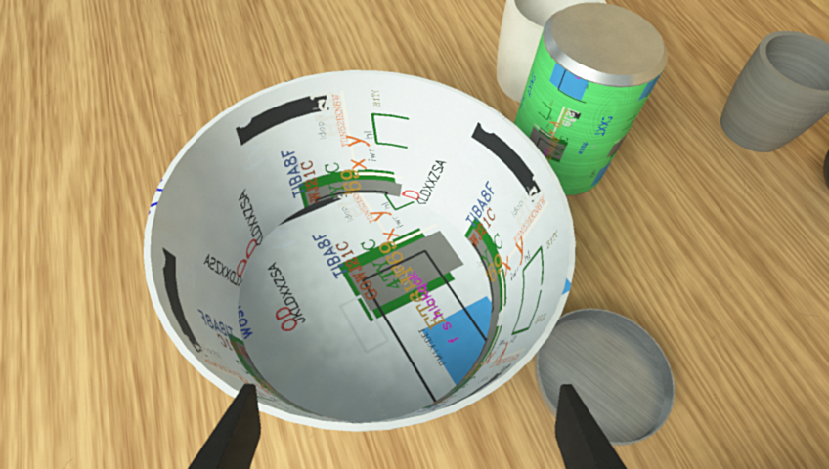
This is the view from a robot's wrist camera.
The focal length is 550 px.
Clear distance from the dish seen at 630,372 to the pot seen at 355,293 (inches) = 1.0
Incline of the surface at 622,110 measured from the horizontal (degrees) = 90
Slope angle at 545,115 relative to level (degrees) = 90
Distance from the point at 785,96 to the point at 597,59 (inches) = 6.7
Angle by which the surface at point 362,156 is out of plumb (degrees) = 15
